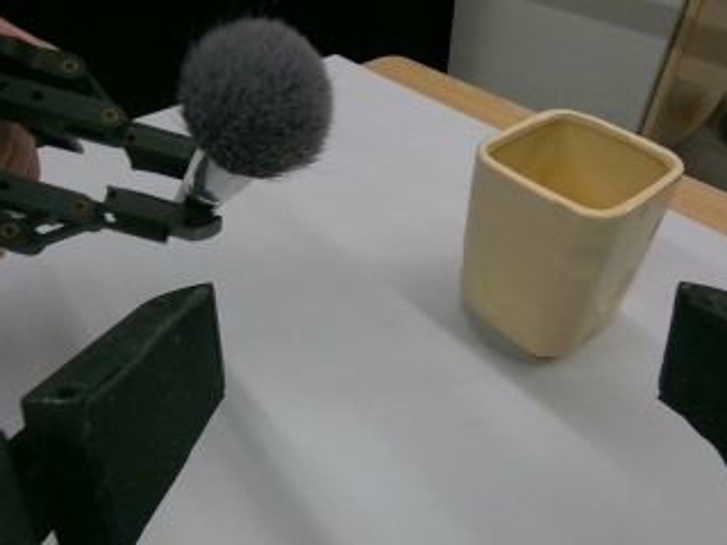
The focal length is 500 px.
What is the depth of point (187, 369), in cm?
8.0
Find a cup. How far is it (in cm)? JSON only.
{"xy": [575, 180], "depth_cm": 29.2}
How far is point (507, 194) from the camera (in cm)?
23.5
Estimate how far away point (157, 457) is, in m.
0.072
